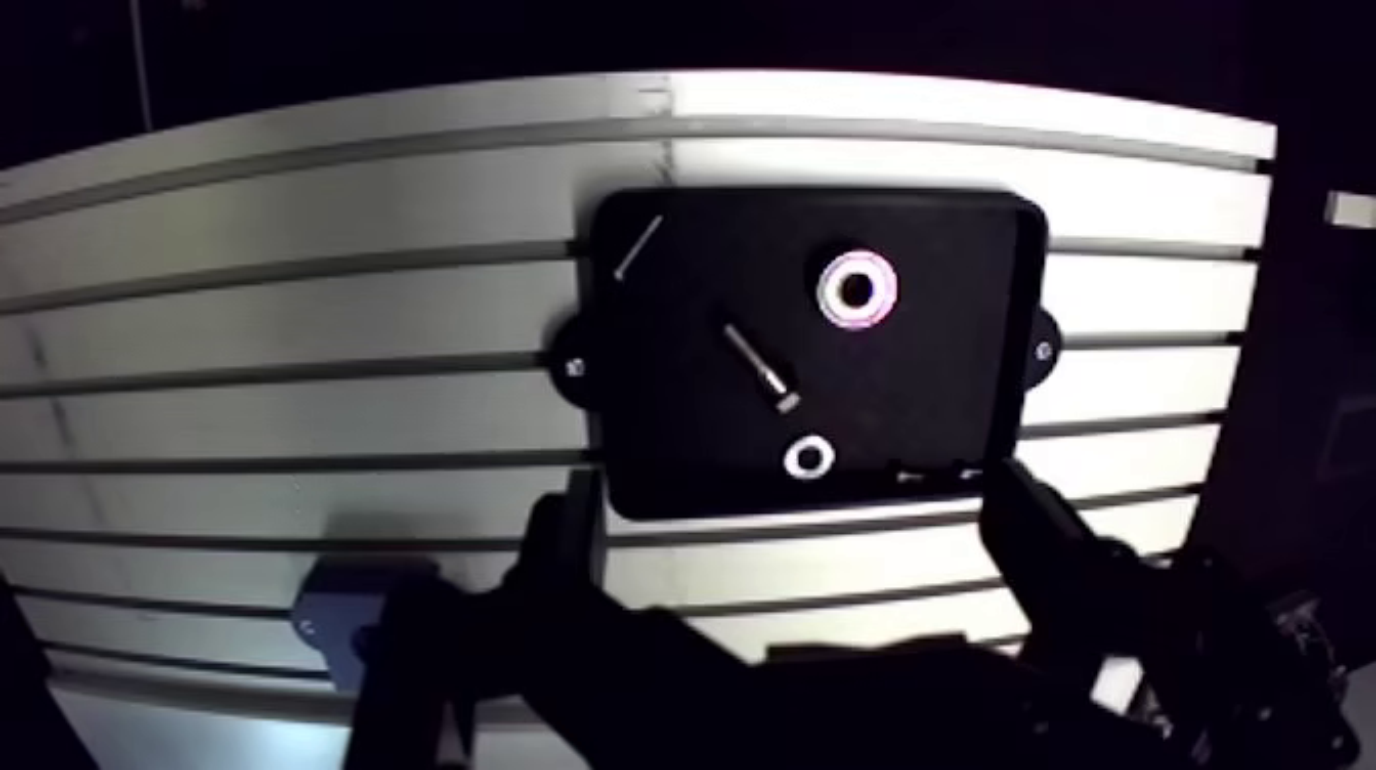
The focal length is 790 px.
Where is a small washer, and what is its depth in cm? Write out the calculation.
Position in the image: (856, 285)
Endpoints: (857, 250), (857, 328)
Span in the image = 328 - 250 = 78 px
Physical span ≈ 3.4 cm
Depth = focal length * physical span / span in the image = 790 * 3.4 / 78 = 34.4 cm
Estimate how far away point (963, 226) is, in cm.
32.5
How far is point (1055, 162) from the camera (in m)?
0.318
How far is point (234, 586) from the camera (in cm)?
40.0
